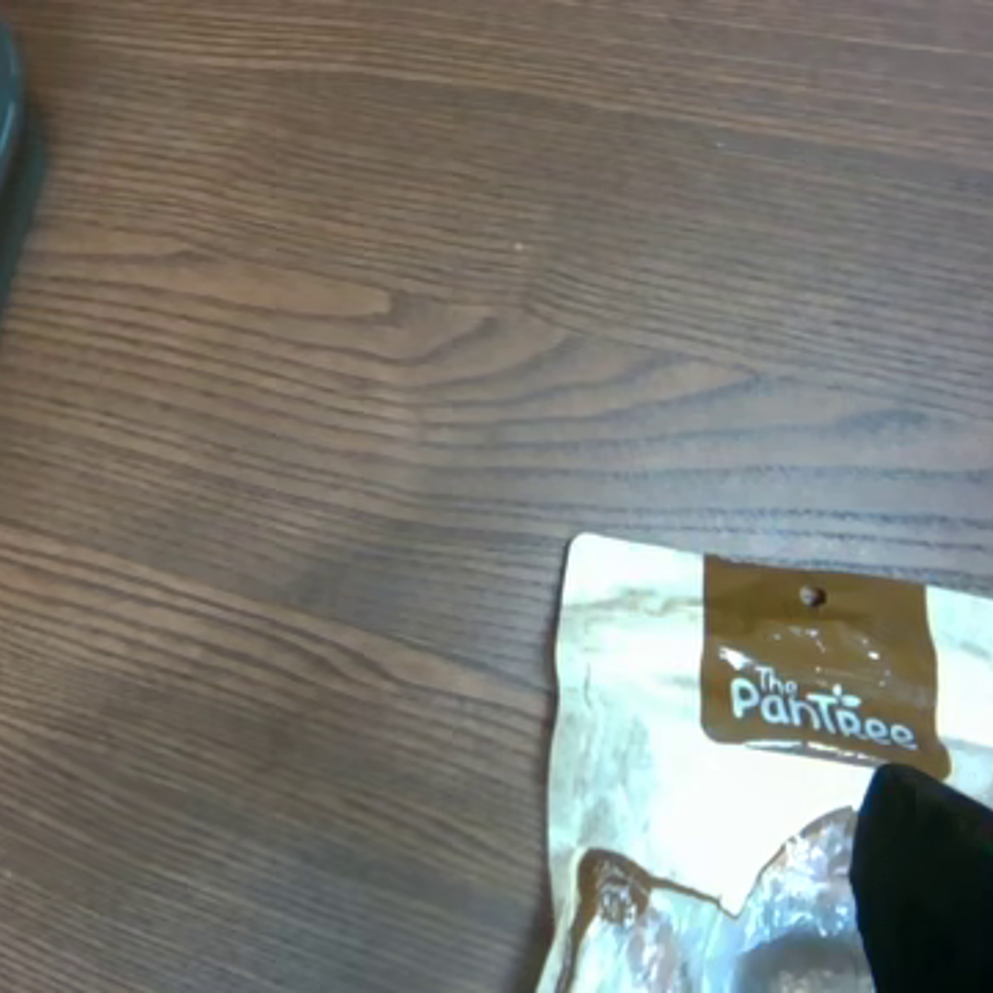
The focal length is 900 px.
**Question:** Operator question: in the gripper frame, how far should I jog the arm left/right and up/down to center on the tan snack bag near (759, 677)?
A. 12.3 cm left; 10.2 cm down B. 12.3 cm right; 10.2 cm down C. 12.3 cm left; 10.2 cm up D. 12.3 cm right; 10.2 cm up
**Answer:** B. 12.3 cm right; 10.2 cm down

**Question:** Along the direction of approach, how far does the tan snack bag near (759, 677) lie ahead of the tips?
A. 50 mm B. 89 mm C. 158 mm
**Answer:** C. 158 mm

